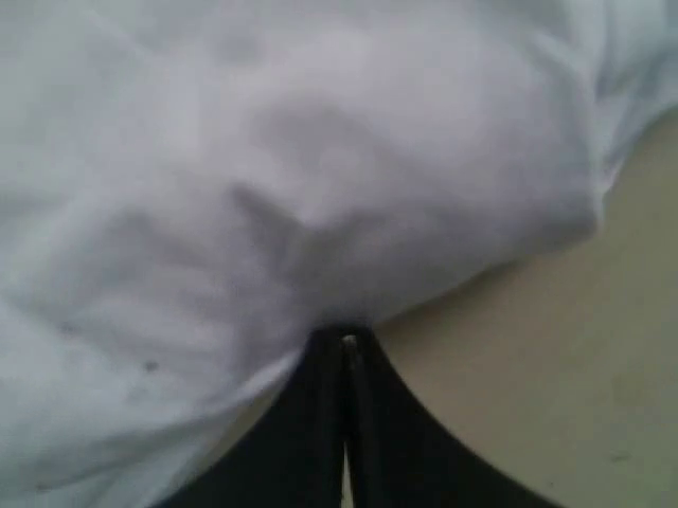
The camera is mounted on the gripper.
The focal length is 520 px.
Range to pixel (489, 490)?
A. 9.3 centimetres
B. 6.0 centimetres
C. 3.9 centimetres
=> B. 6.0 centimetres
what depth is pixel (412, 328) at
A. 25.5 centimetres
B. 49.8 centimetres
C. 6.7 centimetres
D. 13.1 centimetres
=> D. 13.1 centimetres
Which one is farther, camera-wise: pixel (292, 485) or pixel (589, 310)?
A. pixel (292, 485)
B. pixel (589, 310)
=> B. pixel (589, 310)
Looking at this photo, what's the depth of pixel (418, 54)?
A. 11.4 centimetres
B. 7.0 centimetres
C. 18.5 centimetres
D. 4.4 centimetres
=> A. 11.4 centimetres
Let me know the depth of pixel (417, 93).
A. 4.3 centimetres
B. 11.4 centimetres
C. 7.0 centimetres
D. 18.5 centimetres
=> B. 11.4 centimetres
